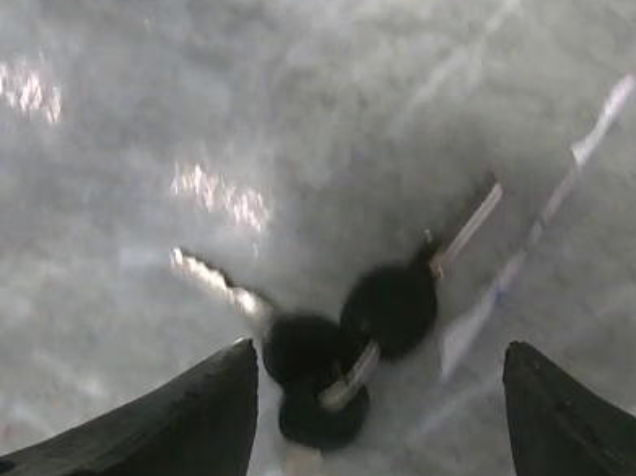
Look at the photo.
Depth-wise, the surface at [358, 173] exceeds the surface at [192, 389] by 4.3 centimetres.
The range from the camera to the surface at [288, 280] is 16.4 centimetres.
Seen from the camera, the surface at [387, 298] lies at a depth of 15.7 centimetres.
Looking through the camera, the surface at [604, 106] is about 14.4 centimetres away.
